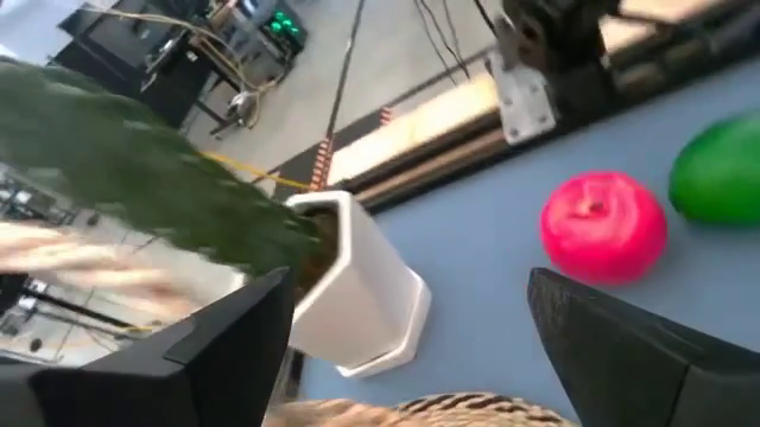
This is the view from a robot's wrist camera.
Operator: Suppose a toss meant for the green lime hit the red apple instead. Did it go wide to the left or right of the target, as seen by the camera?
Robot: Left.
Operator: Starting from the centre of the picture, which direction leads away from the red apple, left or right?
Robot: Left.
Operator: If the green lime were slid right in the camera's view with the gripper held still, would the two get closer?
Robot: No.
